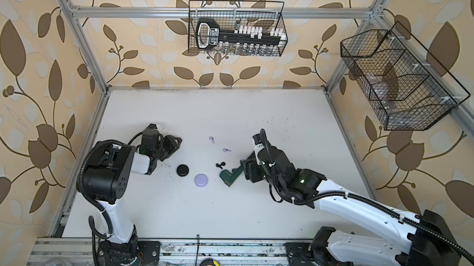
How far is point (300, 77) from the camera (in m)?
1.200
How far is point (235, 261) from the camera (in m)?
0.738
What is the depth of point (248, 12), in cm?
91.6
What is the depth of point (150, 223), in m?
0.872
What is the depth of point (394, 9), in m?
0.868
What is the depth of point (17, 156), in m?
0.701
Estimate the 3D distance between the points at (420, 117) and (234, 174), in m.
0.586
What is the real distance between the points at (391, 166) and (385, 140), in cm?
9.7
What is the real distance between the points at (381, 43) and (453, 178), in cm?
48.4
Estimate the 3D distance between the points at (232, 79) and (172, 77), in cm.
31.0
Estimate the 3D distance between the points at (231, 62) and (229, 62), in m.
0.009
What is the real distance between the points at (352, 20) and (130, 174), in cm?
103.4
